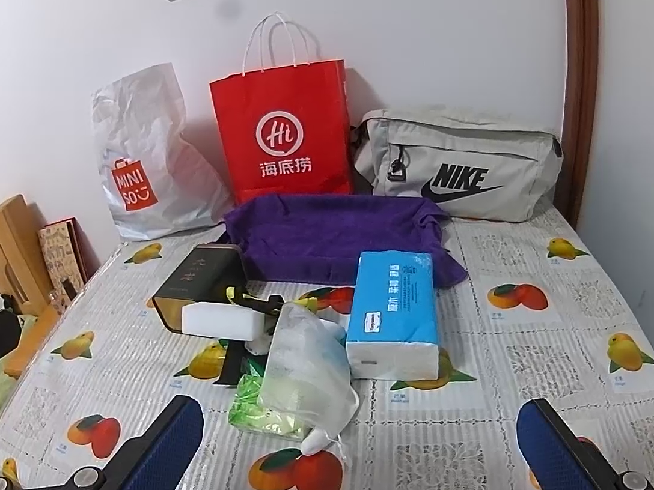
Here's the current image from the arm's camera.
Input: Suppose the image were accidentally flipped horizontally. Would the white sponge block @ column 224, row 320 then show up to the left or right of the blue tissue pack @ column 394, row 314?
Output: right
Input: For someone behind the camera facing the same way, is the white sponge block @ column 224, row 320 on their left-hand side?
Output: yes
